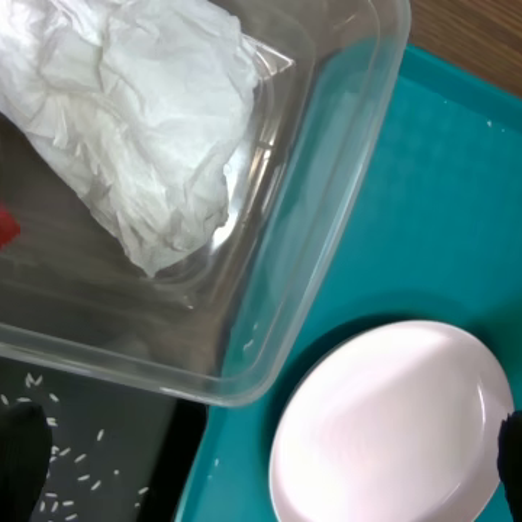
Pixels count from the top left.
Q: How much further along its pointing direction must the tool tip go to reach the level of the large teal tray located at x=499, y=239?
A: Approximately 24.2 centimetres.
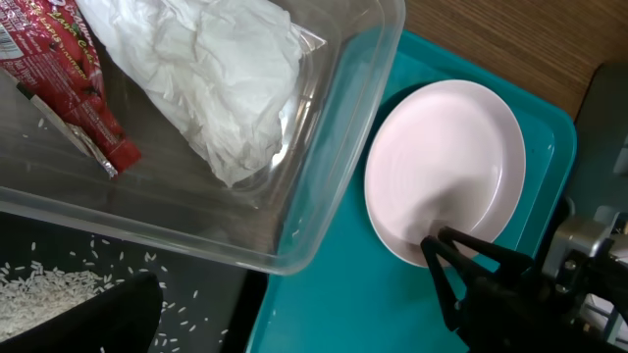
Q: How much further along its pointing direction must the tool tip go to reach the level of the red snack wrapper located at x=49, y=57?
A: Approximately 13.4 centimetres.
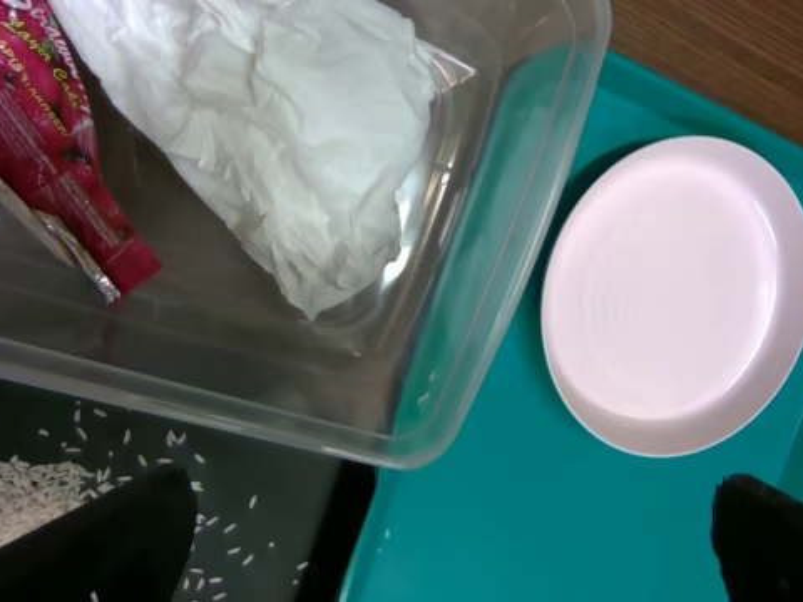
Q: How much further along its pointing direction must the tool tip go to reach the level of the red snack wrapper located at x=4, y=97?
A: Approximately 13.4 centimetres.
